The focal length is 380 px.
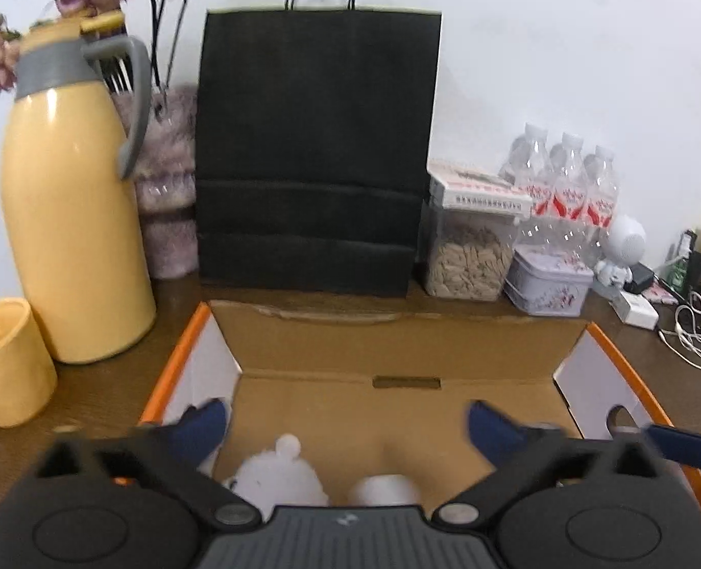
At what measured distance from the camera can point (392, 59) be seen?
0.334 m

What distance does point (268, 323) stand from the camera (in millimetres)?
284

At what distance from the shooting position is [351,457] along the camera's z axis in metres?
0.245

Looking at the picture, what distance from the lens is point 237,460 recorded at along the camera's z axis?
0.232m

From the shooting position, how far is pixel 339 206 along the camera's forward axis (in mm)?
408

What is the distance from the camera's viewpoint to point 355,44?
0.331m

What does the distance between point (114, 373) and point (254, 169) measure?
0.834 ft

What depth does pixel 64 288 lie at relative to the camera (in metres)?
0.262

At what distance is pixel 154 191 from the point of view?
1.253ft

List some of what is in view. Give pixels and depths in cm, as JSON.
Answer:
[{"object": "open cardboard box", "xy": [400, 342], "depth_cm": 29.5}, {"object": "white plush toy", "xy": [279, 476], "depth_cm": 17.5}, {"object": "black paper bag", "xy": [317, 149], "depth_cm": 38.2}]

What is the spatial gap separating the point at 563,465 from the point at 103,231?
347mm

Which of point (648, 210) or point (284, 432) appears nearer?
point (284, 432)

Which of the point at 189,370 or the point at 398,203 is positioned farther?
the point at 398,203

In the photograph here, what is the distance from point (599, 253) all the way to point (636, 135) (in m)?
0.215

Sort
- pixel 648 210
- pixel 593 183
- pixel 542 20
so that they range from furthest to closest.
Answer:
1. pixel 648 210
2. pixel 593 183
3. pixel 542 20

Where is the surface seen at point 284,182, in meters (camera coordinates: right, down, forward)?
(-0.071, -0.112, 0.399)

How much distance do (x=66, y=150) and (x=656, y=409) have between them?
0.488 meters

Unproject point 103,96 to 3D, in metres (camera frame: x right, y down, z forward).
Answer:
(-0.214, -0.170, 0.251)
